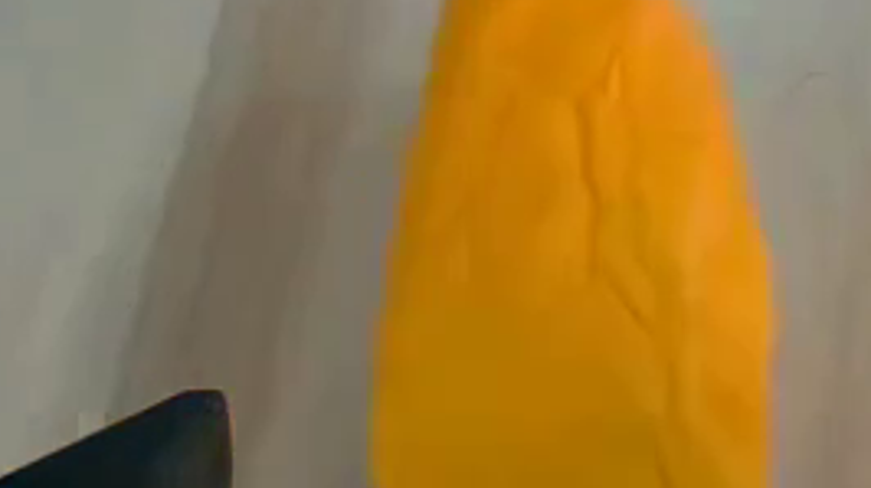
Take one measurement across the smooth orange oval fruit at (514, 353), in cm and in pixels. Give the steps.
Real span ≈ 4.9 cm
Edge pixels: (374, 353), (771, 353)
Span in the image = 771 - 374 = 397 px
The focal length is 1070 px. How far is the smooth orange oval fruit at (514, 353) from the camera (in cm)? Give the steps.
Distance from the camera = focal length × real span / span in the image = 1070 × 4.9 / 397 = 13.2 cm
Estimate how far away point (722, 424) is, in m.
0.125
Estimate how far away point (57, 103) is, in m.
0.192
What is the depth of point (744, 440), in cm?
12.6
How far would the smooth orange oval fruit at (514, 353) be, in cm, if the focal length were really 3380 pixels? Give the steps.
Distance from the camera = focal length × real span / span in the image = 3380 × 4.9 / 397 = 41.7 cm
